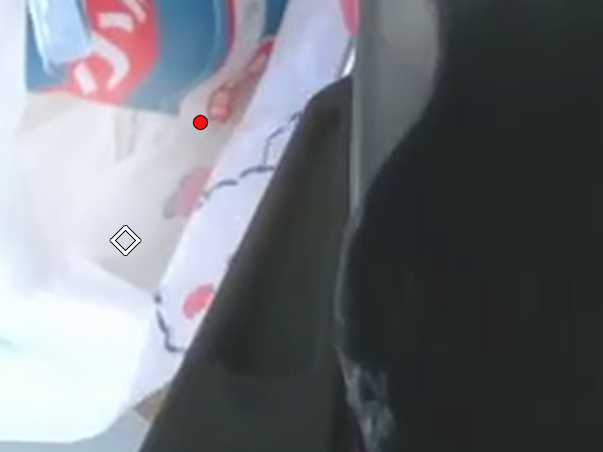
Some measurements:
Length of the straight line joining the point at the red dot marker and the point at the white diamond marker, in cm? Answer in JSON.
{"answer_cm": 5.8}
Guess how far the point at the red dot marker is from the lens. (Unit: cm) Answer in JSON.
{"answer_cm": 38.0}
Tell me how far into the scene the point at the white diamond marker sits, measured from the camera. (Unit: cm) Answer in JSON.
{"answer_cm": 37.8}
